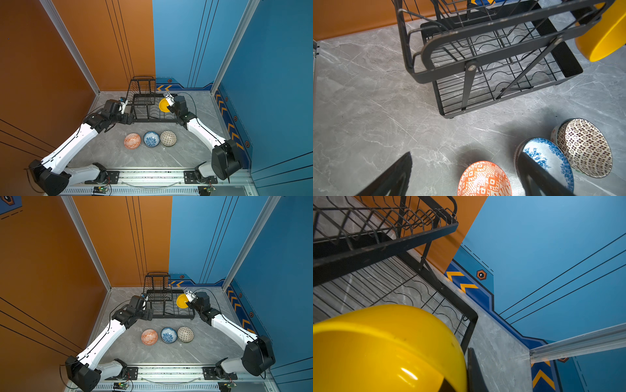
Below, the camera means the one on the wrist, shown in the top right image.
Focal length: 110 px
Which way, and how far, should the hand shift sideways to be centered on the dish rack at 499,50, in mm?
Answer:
32 mm to the right
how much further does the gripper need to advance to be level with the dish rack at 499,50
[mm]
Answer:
approximately 44 mm
